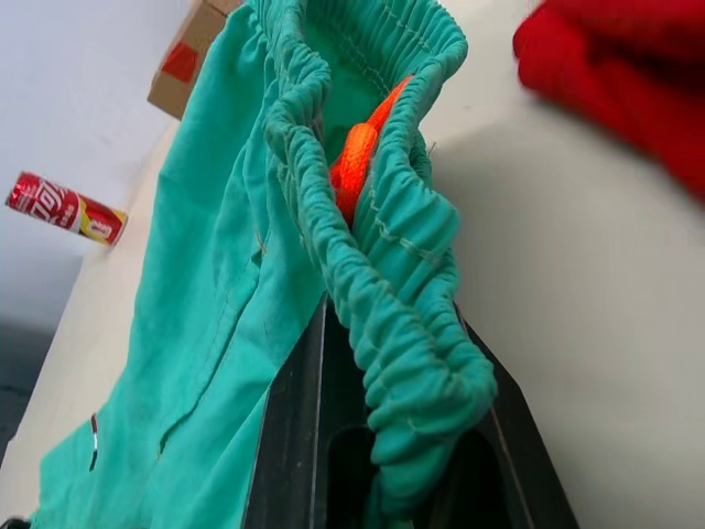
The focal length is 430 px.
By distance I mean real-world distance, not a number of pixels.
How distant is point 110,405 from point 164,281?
117mm

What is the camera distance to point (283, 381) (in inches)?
2.50

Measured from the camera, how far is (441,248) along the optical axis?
0.062m

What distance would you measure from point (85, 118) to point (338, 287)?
2.643ft

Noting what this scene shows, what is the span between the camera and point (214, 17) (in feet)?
1.559

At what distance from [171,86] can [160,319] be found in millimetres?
423

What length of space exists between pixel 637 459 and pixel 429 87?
0.081m

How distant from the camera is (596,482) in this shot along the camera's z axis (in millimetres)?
85

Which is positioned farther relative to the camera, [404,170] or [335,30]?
[335,30]

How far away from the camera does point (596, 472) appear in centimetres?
8.6

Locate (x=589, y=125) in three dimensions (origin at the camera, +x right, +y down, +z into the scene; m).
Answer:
(0.068, -0.039, 0.123)

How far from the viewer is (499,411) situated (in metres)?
0.061

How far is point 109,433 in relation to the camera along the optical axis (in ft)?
0.831

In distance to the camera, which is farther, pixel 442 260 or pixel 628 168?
pixel 628 168

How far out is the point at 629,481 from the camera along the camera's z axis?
3.20 inches

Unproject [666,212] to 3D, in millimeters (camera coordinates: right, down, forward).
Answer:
(72, -11, 97)

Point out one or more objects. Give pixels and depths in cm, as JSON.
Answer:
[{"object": "gathered elastic", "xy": [419, 363], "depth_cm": 5.5}]

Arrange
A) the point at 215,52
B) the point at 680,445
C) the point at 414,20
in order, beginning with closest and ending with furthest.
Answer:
1. the point at 680,445
2. the point at 414,20
3. the point at 215,52
